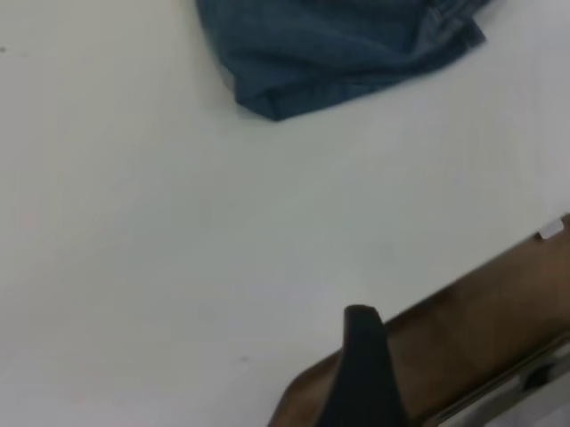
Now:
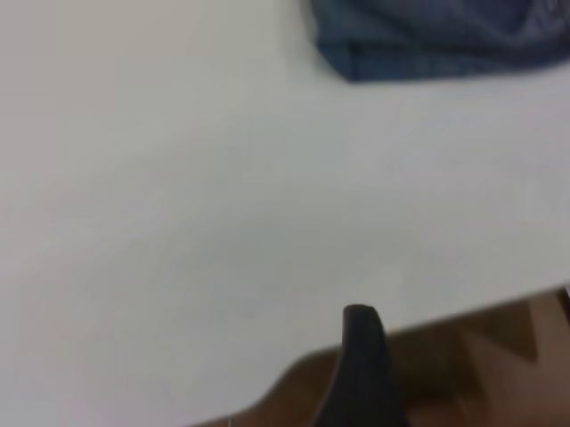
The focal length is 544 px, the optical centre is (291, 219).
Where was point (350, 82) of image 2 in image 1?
[274, 120]
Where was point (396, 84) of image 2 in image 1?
[316, 114]
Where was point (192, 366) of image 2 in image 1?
out of view
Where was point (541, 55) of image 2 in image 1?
[438, 59]
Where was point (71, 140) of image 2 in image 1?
out of view
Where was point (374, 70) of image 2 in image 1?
[293, 108]
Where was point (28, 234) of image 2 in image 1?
out of view
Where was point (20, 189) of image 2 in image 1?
out of view
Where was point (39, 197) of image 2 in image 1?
out of view
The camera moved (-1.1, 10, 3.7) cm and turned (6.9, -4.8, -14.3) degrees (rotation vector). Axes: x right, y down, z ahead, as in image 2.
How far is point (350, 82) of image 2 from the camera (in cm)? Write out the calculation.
Same point in image 1: (274, 120)
Lens distortion: small
Without the rotation = (274, 120) rotated by (-6.9, 4.8, 14.3) degrees = (336, 190)
Shift in y = 190 - 82 = 108 px
Pixels from centre = 190 - 219 = -29 px
Depth = (focal length · move down - pixels from centre · move ahead) / shift = (544 · 10 - (-29) · 3.7) / 108 = (5440 - (-107.3)) / 108 = 5547.3 / 108 = 51.4 cm
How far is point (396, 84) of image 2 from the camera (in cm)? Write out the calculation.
Same point in image 1: (316, 114)
Lens distortion: small
Without the rotation = (316, 114) rotated by (-6.9, 4.8, 14.3) degrees = (378, 194)
Shift in y = 194 - 84 = 110 px
Pixels from centre = 194 - 219 = -25 px
Depth = (focal length · move down - pixels from centre · move ahead) / shift = (544 · 10 - (-25) · 3.7) / 110 = (5440 - (-92.5)) / 110 = 5532.5 / 110 = 50.3 cm
